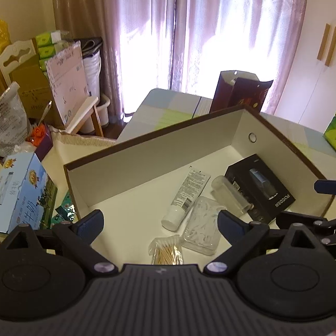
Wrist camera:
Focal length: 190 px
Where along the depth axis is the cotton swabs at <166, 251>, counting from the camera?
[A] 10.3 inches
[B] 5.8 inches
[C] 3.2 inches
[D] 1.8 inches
A

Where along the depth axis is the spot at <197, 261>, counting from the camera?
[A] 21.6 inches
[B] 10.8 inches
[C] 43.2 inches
B

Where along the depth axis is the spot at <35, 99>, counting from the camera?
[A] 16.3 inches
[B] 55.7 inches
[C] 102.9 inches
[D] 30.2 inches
D

